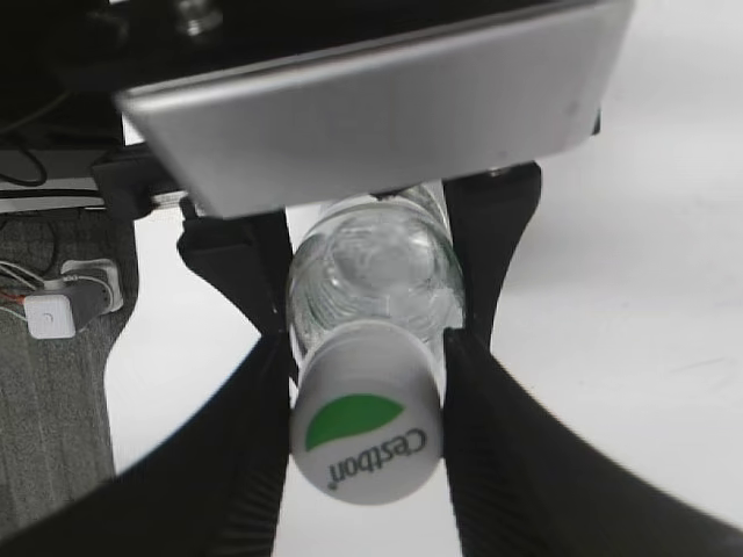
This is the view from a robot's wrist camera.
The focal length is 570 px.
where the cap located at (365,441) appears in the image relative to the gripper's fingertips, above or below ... Below.
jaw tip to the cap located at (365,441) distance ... 1.8 cm.
